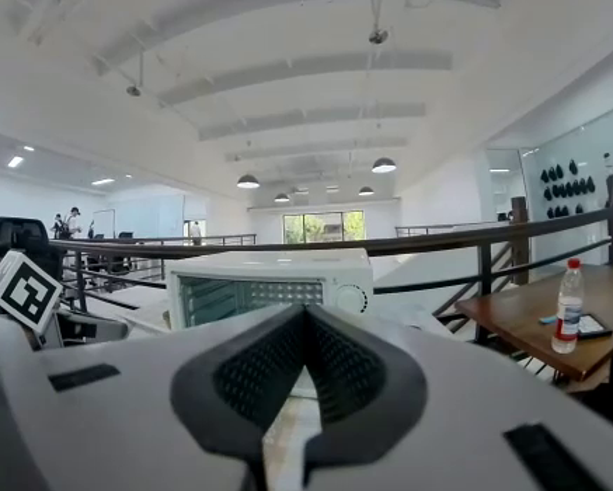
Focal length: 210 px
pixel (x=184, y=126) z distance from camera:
395.1 centimetres
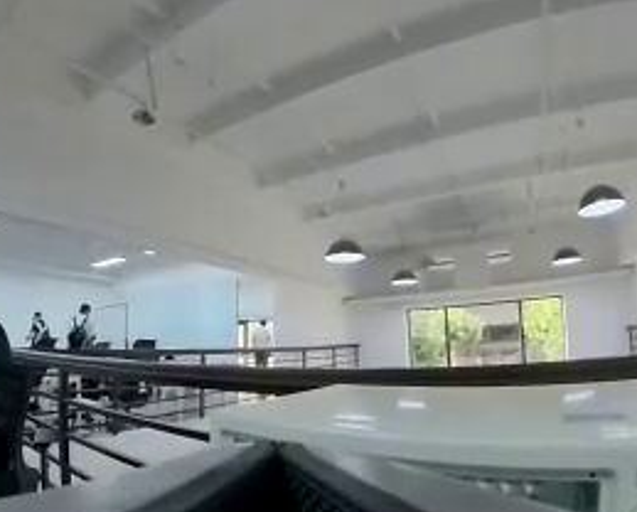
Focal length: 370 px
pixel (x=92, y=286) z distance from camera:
486.7 centimetres
